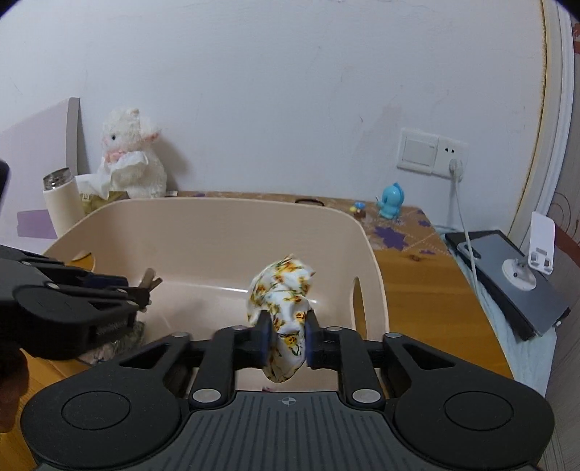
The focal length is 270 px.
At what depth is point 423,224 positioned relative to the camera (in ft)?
1.644

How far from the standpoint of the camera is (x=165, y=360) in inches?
2.77

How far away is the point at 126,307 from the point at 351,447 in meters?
0.141

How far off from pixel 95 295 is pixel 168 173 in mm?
528

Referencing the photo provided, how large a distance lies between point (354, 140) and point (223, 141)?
0.275m

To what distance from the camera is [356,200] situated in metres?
0.576

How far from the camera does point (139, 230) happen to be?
0.295 metres

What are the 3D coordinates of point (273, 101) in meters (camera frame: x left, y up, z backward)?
(0.029, 0.303, -0.474)

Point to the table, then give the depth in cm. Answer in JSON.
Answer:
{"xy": [417, 290], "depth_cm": 34.0}

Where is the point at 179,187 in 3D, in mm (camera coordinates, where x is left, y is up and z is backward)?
(258, 161, -597)

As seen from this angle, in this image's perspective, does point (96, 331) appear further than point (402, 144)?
No

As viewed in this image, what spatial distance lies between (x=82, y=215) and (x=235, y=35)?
436 millimetres

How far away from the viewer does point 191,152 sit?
54.7 centimetres

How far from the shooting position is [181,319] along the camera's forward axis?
28.2 centimetres

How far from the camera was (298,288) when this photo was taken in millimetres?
138

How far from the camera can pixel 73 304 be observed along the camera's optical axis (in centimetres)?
10.1

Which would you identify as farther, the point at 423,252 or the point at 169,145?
the point at 169,145

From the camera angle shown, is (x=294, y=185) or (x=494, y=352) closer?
(x=494, y=352)
